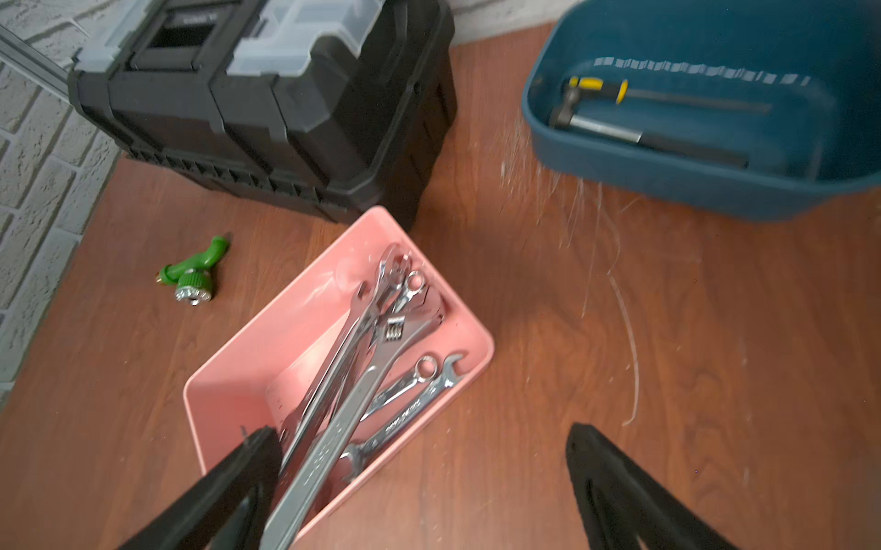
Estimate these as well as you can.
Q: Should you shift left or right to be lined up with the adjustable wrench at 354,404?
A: Left.
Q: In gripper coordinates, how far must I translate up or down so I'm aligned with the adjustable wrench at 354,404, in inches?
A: Down 4.4 inches.
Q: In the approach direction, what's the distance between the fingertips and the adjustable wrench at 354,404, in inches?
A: 4.5 inches.
